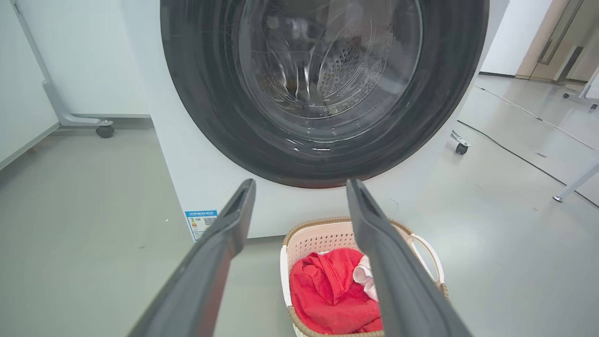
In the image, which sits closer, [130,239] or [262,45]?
[262,45]

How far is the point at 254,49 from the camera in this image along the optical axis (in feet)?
1.154

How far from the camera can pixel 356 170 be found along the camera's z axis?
464mm

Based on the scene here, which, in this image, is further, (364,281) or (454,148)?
(454,148)

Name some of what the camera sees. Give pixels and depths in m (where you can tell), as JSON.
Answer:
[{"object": "cable", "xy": [514, 154]}, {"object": "basket", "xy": [317, 238], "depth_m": 0.495}]

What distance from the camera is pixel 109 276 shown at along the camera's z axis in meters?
0.428

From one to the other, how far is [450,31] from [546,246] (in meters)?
0.765

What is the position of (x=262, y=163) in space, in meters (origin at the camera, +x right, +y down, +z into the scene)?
(-0.073, -0.030, 0.434)

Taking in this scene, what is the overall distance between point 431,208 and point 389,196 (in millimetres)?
252

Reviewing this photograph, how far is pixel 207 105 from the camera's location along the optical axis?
1.167 feet

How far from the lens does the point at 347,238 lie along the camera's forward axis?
1.674 ft

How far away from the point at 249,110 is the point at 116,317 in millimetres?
425

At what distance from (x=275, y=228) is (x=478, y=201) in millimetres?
736

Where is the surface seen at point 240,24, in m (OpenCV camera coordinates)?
(-0.086, -0.220, 0.318)

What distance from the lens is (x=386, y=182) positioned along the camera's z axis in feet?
1.813

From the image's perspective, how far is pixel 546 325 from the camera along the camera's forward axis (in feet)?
1.558

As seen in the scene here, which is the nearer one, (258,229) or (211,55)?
(211,55)

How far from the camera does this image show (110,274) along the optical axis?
1.416ft
